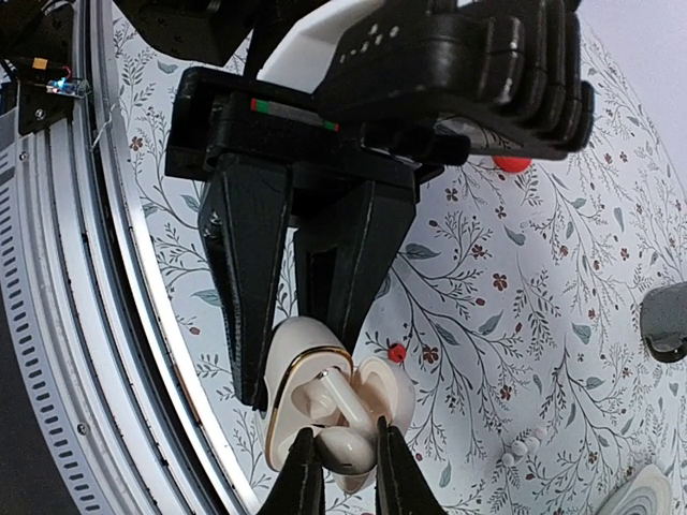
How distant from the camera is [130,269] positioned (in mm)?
277

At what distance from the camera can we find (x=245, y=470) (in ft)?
0.838

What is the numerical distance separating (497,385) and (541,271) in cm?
12.1

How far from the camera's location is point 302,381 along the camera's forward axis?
0.321ft

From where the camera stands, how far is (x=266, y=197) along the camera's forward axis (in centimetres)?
10.1

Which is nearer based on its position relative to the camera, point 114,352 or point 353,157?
point 353,157

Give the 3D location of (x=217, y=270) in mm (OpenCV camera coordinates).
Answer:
(-49, 6, 135)

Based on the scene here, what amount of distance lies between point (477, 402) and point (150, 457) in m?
0.287

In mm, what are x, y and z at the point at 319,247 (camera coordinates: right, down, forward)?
(-10, -3, 141)

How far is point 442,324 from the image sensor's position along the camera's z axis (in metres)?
0.304

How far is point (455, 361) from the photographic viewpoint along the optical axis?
29.9 centimetres

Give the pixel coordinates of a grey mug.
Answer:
(666, 322)

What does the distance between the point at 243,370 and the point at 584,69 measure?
580 mm

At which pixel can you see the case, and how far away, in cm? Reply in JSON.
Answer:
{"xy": [281, 370], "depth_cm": 9.9}

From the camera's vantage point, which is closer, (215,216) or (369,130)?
(369,130)

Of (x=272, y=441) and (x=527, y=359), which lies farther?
(x=527, y=359)

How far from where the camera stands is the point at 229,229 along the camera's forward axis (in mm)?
99

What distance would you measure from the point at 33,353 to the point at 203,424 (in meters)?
0.175

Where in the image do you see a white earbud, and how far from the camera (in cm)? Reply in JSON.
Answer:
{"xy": [352, 450], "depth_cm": 8.3}

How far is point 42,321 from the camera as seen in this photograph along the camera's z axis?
0.809 feet

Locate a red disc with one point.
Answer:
(512, 164)
